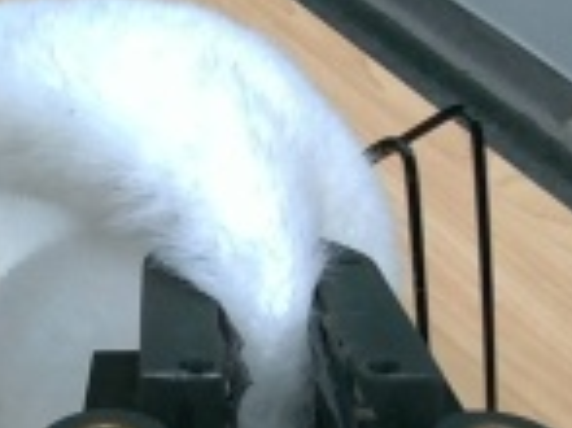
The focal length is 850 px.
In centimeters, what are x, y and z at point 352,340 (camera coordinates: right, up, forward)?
(0.6, -1.3, 8.6)

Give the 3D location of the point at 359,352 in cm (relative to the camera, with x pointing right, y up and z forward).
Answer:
(0.7, -1.3, 8.3)

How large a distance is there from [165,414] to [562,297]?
0.39 m

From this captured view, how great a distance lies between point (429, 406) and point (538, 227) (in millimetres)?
412

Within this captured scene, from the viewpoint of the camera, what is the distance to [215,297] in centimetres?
9.6

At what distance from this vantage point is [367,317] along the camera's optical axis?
0.09 m

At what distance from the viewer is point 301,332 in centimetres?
9.5

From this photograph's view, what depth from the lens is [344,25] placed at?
1.72 m

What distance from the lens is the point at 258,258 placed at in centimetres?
10.0

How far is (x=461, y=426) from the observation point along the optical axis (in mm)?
74

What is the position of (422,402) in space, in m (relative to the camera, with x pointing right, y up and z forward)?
(0.012, -0.017, 0.079)

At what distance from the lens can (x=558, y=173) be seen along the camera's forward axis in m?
1.51

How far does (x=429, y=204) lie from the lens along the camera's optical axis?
469 millimetres

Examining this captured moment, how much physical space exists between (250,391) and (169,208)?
0.095 feet

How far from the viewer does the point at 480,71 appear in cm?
162.0
